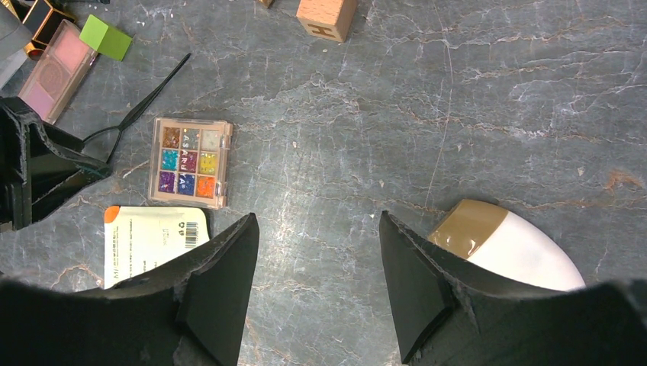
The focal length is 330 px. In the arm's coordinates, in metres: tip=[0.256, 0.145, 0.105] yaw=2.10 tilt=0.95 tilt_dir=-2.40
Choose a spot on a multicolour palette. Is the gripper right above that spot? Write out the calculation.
Multicolour palette: at (191, 141)
Going straight down, the gripper lands at: (356, 210)
Offset right in the image ≈ -0.137 m
Offset up in the image ≈ 0.056 m
Image right, in the arm's axes = (cos(yaw), sin(yaw)) = (cos(2.10), sin(2.10)) = (-0.505, 0.863)
Image up, in the arm's axes = (-sin(yaw), cos(yaw)) = (-0.863, -0.505)
Move = offset right × image right + offset up × image up = -0.137 × (-0.505, 0.863) + 0.056 × (-0.863, -0.505) = (0.021, -0.147) m
New position = tip + move = (0.256, 0.145) + (0.021, -0.147) = (0.277, -0.002) m
Distance to move = √(0.021² + (-0.147)²) = 0.148 m
Lined up (within 0.02 m)? 0.148 ≥ 0.02, so no
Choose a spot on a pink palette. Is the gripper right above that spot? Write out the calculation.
Pink palette: at (63, 65)
Going straight down, the gripper lands at: (356, 210)
Offset right in the image ≈ -0.279 m
Offset up in the image ≈ 0.134 m
Image right, in the arm's axes = (cos(yaw), sin(yaw)) = (cos(2.10), sin(2.10)) = (-0.505, 0.863)
Image up, in the arm's axes = (-sin(yaw), cos(yaw)) = (-0.863, -0.505)
Move = offset right × image right + offset up × image up = -0.279 × (-0.505, 0.863) + 0.134 × (-0.863, -0.505) = (0.025, -0.308) m
New position = tip + move = (0.256, 0.145) + (0.025, -0.308) = (0.281, -0.163) m
Distance to move = √(0.025² + (-0.308)²) = 0.309 m
Lined up (within 0.02 m)? 0.309 ≥ 0.02, so no
